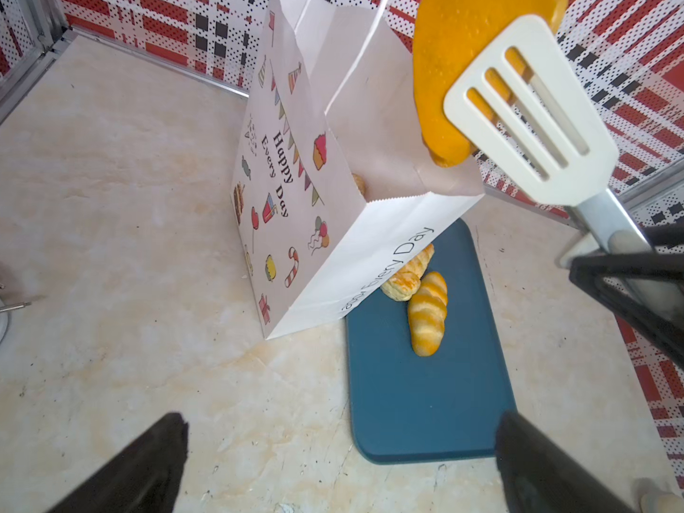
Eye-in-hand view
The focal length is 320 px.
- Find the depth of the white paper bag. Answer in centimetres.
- 22.8 centimeters
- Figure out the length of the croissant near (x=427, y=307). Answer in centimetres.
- 11.7 centimeters
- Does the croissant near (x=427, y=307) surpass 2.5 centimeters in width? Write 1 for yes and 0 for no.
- 1
